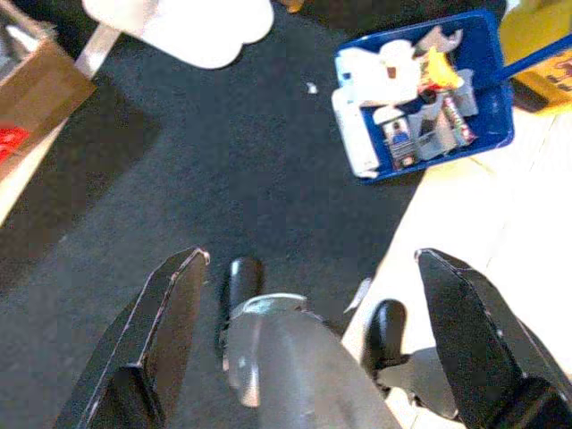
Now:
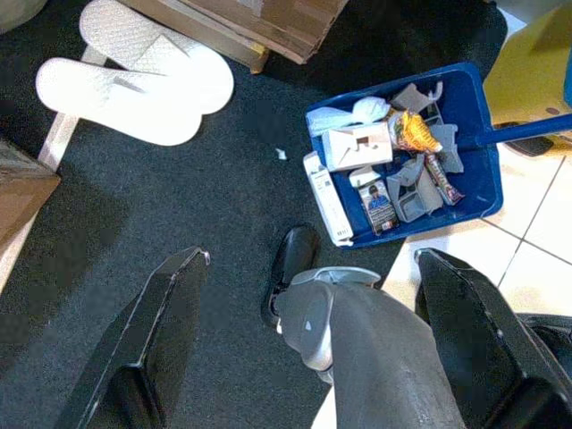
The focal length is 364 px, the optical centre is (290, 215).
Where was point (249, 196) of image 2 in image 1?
[280, 125]
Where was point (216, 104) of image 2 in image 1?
[255, 35]
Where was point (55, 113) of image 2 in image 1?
[98, 23]
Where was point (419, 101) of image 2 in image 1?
[441, 45]
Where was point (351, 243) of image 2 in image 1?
[375, 175]
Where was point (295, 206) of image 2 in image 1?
[322, 138]
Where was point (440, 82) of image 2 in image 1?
[460, 30]
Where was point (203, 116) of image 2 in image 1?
[243, 45]
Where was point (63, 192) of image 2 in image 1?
[95, 103]
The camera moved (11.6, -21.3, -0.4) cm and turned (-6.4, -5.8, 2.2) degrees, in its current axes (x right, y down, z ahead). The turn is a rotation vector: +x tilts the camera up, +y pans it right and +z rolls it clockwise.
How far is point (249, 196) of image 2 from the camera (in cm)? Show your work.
Match in image 1: (280, 125)
Lens distortion: small
Without the rotation = (280, 125) rotated by (6.4, 5.8, -2.2) degrees = (313, 80)
Disparity in y = 80 − 196 = -116 px
Pixels from centre = 80 − 215 = -135 px
Depth = (focal length × move down − pixels from centre × move ahead) ÷ disparity = (364 × (-21.3) − (-135) × (-0.4)) ÷ (-116) = (-7753.2 − 54) ÷ (-116) = -7807.2 ÷ (-116) = 67.3 cm
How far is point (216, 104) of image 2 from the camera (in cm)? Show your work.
Match in image 1: (255, 35)
Lens distortion: small
Without the rotation = (255, 35) rotated by (6.4, 5.8, -2.2) degrees = (283, -17)
Disparity in y = -17 − 104 = -121 px
Pixels from centre = -17 − 215 = -232 px
Depth = (focal length × move down − pixels from centre × move ahead) ÷ disparity = (364 × (-21.3) − (-232) × (-0.4)) ÷ (-121) = (-7753.2 − 92.8) ÷ (-121) = -7846 ÷ (-121) = 64.8 cm
